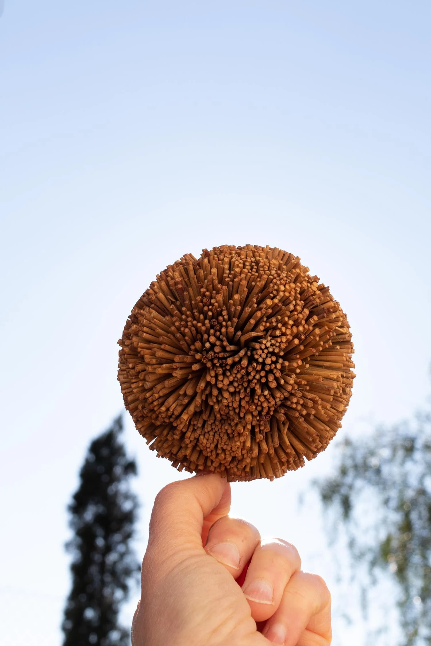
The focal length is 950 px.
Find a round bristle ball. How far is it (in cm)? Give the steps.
Location: (236, 363)
Opposite edges: (157, 276), (318, 452)
Size in the image = √((318 − 157)² + (452 − 276)²) = 239 px
Real size ≈ 10.0 cm
Distance = focal length × real size / size in the image = 950 × 10.0 / 239 = 39.7 cm
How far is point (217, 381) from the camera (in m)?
0.390
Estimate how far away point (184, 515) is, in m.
0.407
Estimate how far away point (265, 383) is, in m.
0.392
